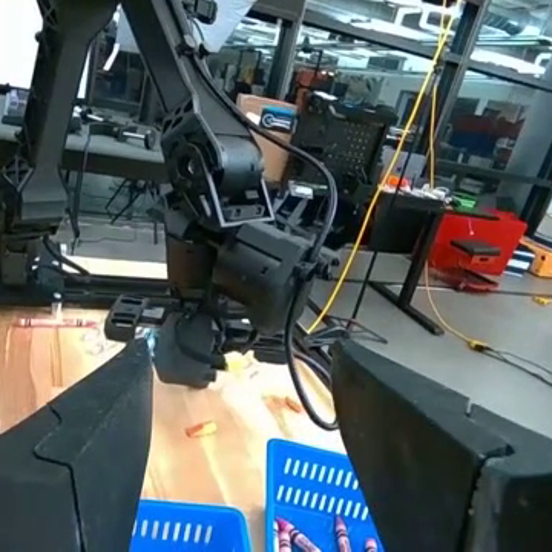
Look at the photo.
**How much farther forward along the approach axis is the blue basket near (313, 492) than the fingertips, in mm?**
218 millimeters.

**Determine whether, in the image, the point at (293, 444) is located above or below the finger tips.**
In the image, the point at (293, 444) is below the finger tips.

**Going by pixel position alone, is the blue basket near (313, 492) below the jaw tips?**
Yes.

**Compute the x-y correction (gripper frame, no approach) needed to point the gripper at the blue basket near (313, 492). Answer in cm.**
Move the gripper 8 centimeters to the right and 25 centimeters down.

